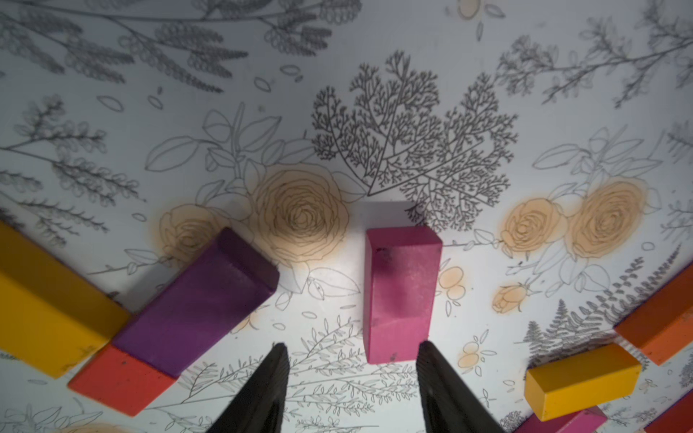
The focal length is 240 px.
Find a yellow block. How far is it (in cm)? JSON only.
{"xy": [593, 377], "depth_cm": 14.3}
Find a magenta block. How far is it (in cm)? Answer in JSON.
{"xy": [402, 250], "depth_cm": 9.2}
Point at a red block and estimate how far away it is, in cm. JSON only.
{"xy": [116, 379], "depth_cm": 10.1}
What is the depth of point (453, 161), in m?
0.098
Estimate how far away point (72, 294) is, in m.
0.092
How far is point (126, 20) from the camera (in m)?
0.070
